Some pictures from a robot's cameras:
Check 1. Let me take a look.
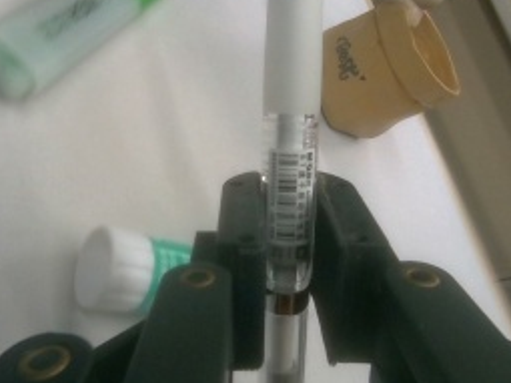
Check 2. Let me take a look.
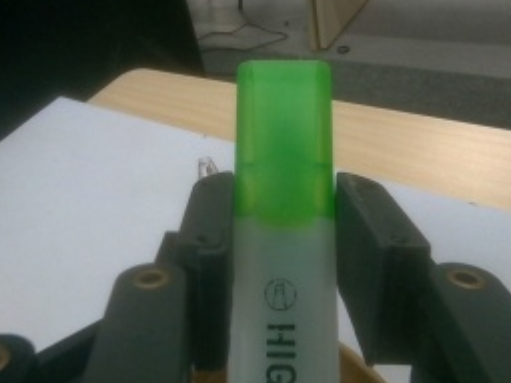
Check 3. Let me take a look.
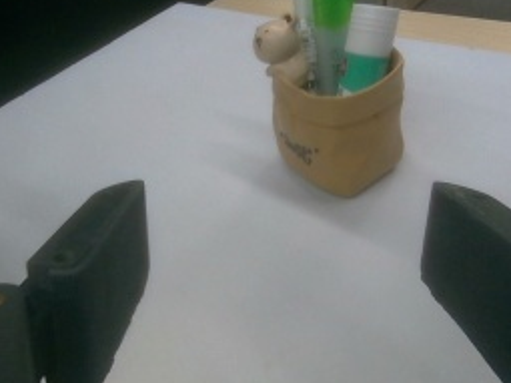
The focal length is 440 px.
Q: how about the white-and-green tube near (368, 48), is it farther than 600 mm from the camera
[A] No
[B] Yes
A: [A]
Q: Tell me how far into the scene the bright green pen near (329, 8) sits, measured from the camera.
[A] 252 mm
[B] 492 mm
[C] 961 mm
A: [A]
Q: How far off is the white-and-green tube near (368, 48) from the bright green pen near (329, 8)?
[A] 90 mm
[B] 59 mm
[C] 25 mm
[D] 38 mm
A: [D]
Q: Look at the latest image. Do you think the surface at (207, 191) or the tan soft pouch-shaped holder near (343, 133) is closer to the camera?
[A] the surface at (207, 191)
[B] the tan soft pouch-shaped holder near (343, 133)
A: [B]
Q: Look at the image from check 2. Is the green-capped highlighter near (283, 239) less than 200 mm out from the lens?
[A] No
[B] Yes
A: [B]
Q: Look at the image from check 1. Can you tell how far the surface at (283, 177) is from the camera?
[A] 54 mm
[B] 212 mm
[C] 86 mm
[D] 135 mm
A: [C]
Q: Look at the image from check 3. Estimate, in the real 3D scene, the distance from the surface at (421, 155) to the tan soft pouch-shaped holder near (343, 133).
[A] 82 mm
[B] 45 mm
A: [A]
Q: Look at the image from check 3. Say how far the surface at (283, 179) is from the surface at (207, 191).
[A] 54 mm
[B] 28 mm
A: [A]
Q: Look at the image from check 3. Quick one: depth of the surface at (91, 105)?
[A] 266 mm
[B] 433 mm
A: [B]
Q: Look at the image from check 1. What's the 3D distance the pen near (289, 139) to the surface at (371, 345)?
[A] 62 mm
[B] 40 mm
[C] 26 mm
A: [B]
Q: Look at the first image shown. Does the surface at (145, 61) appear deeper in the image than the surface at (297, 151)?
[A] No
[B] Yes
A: [B]
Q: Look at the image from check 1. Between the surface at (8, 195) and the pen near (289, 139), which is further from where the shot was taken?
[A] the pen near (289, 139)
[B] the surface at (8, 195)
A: [B]
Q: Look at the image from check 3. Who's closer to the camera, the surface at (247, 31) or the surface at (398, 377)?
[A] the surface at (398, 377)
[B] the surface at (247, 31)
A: [A]
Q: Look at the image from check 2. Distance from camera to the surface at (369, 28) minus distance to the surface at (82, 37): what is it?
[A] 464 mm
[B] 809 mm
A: [B]
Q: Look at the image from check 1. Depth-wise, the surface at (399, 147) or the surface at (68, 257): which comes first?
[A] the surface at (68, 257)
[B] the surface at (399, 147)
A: [A]
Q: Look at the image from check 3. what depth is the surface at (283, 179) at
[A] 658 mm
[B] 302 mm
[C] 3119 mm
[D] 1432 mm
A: [B]
